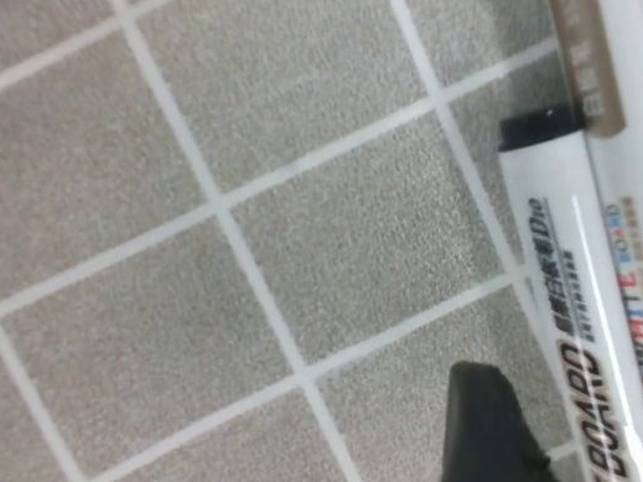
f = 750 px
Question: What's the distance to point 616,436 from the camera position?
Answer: 14.0 cm

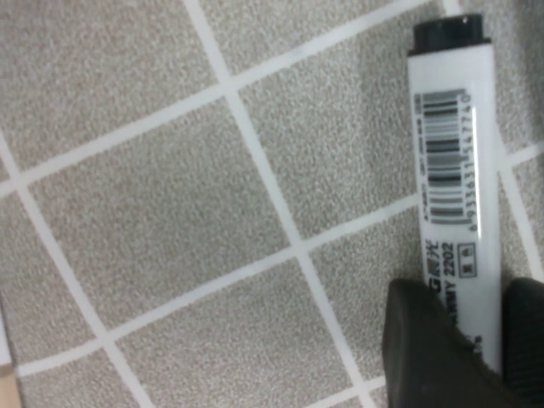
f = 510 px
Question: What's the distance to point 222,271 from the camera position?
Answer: 11.7 cm

